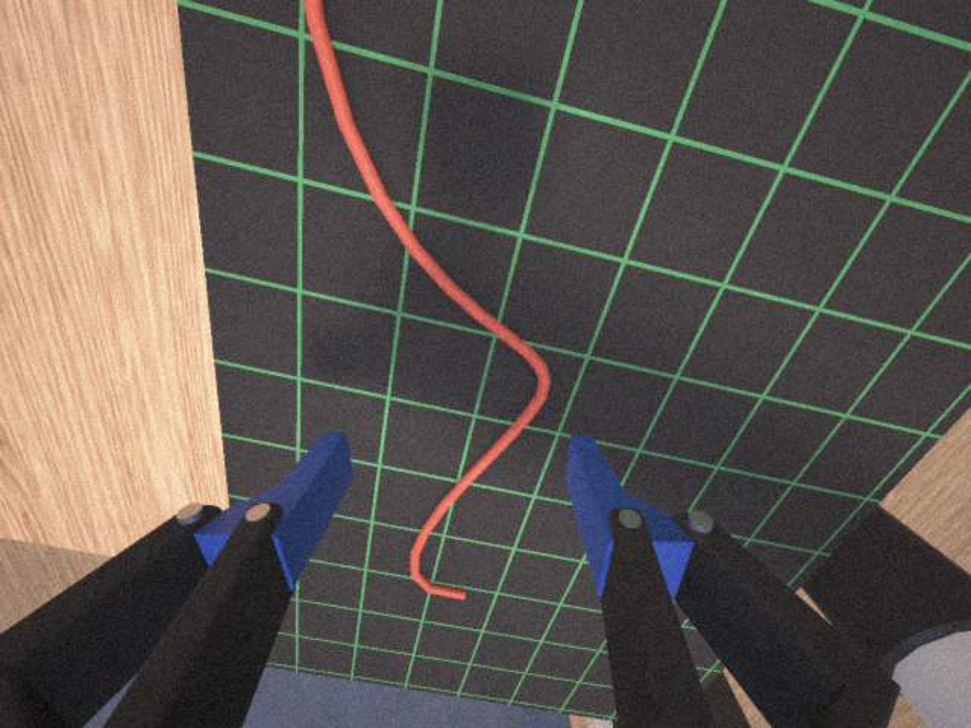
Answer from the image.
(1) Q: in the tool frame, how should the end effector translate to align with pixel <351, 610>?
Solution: Left: 86 millimeters; down: 183 millimeters
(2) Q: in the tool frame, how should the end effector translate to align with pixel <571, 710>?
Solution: Right: 79 millimeters; down: 309 millimeters
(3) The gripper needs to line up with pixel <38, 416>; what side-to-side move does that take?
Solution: Left: 232 millimeters
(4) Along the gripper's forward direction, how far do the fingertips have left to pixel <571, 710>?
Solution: 59 millimeters
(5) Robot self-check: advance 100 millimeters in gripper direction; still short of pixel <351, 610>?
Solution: No
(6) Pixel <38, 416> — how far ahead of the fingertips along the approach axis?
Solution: 64 millimeters
